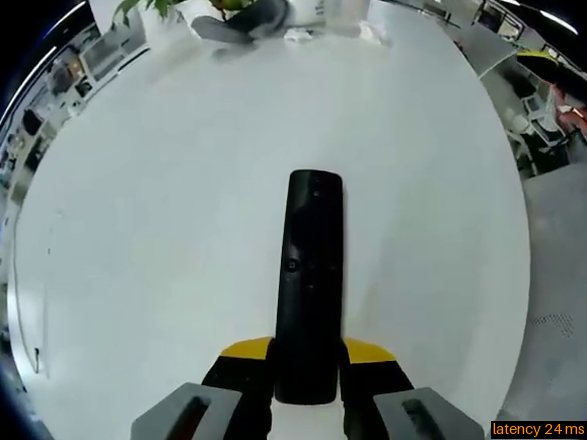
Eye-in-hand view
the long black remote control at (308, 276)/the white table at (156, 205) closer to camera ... the long black remote control
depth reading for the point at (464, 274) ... 123 mm
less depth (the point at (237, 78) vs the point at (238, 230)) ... the point at (238, 230)
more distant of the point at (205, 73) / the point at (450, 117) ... the point at (205, 73)
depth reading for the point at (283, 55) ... 242 mm
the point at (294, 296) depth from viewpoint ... 108 mm
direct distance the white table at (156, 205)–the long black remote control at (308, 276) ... 144 mm
